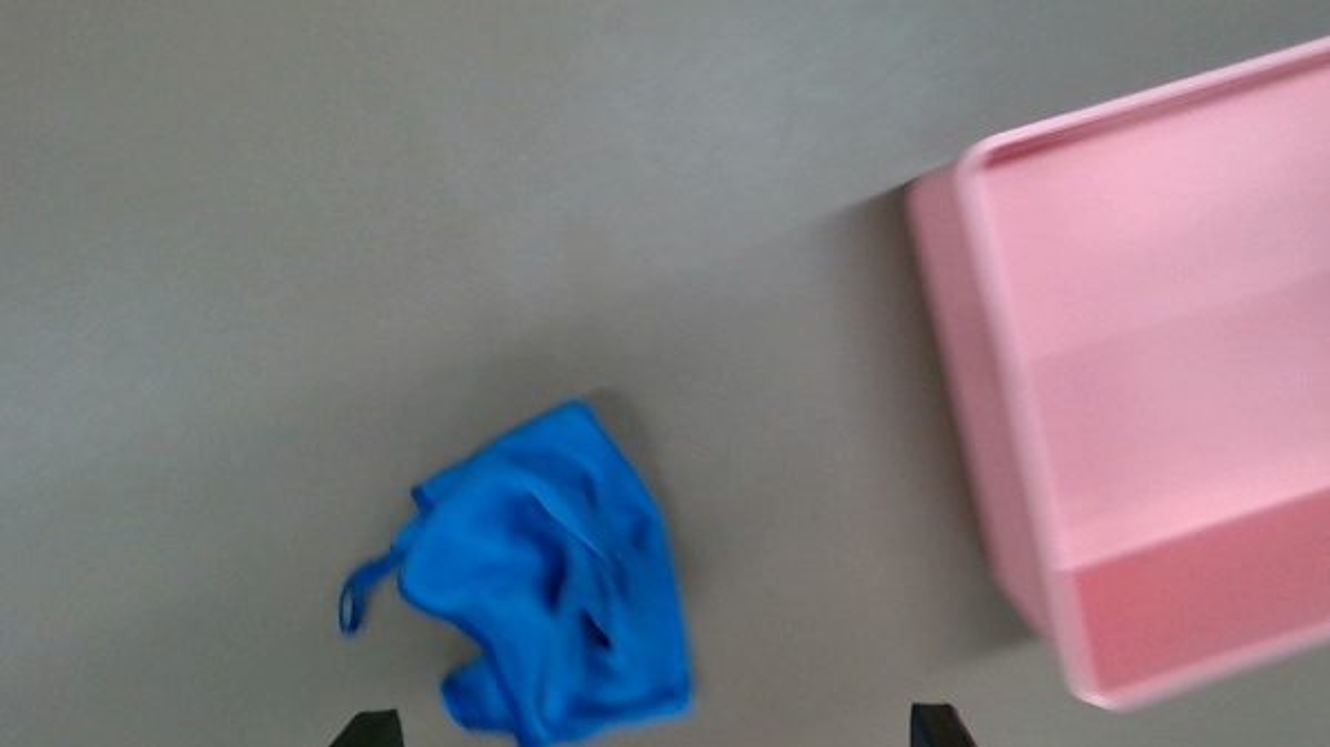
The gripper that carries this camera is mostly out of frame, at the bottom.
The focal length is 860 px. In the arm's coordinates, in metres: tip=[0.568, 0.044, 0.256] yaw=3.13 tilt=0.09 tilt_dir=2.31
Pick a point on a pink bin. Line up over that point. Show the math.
Pink bin: pixel (1169, 273)
Where the gripper would land: (655, 436)
Gap right in the picture ≈ 0.260 m
Gap up in the picture ≈ 0.076 m
Picture right, in the arm's axes = (cos(yaw), sin(yaw)) = (cos(3.13), sin(3.13)) = (-1.000, 0.012)
Picture up, in the arm's axes = (-sin(yaw), cos(yaw)) = (-0.012, -1.000)
Move = gap right × picture right + gap up × picture up = 0.260 × (-1.000, 0.012) + 0.076 × (-0.012, -1.000) = (-0.261, -0.073) m
Goal = tip + move = (0.568, 0.044) + (-0.261, -0.073) = (0.307, -0.029) m
Length of the move = √((-0.261)² + (-0.073)²) = 0.271 m
Already lined up (within 0.02 m)? 0.271 ≥ 0.02, so no
